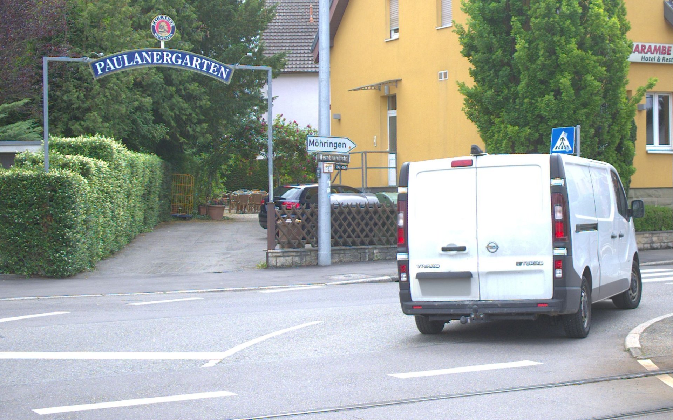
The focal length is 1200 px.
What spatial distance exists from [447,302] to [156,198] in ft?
75.0

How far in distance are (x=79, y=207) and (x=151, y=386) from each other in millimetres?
12694

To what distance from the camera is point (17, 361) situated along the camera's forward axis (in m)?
11.5

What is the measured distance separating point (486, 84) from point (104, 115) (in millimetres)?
10296

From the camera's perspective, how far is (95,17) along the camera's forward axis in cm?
3342

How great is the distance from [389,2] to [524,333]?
22.8 m

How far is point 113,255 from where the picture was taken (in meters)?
25.5

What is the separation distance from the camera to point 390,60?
34900 mm

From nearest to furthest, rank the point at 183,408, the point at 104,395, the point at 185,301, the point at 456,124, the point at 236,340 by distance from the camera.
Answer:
the point at 183,408
the point at 104,395
the point at 236,340
the point at 185,301
the point at 456,124

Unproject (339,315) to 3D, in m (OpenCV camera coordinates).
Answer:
(0.07, 1.44, 15.83)

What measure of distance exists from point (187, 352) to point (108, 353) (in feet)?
2.59

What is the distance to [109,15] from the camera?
34.5 meters

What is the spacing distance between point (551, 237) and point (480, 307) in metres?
0.98

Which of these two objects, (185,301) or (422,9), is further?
(422,9)

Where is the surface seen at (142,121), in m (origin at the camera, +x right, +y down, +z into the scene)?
(-5.70, -2.49, 35.73)

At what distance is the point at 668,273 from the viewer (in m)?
23.6

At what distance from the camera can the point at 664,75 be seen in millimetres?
31505

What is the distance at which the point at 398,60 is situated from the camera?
3448 cm

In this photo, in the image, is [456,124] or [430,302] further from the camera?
[456,124]

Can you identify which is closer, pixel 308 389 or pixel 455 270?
pixel 308 389

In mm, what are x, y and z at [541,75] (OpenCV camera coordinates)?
(4707, -2946, 27259)

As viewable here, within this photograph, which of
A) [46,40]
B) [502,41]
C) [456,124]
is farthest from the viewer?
[46,40]

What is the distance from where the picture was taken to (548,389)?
9511 millimetres
